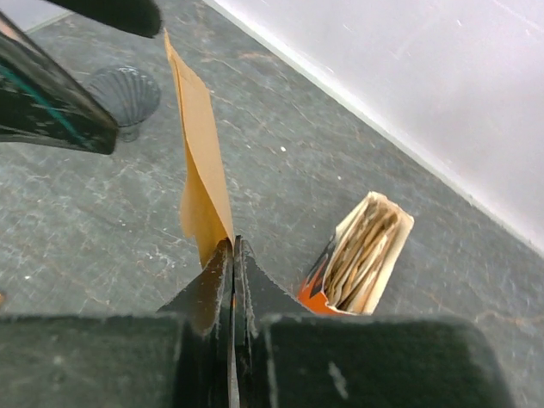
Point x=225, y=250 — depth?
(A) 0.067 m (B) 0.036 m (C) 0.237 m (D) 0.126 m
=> D
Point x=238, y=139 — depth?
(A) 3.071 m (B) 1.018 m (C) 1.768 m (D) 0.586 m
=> D
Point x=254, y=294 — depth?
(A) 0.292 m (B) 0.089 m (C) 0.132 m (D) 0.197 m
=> B
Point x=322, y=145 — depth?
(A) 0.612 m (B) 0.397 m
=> A
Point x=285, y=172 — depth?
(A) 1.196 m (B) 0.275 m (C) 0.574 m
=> C
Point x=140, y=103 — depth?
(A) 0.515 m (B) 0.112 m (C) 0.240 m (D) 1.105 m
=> A
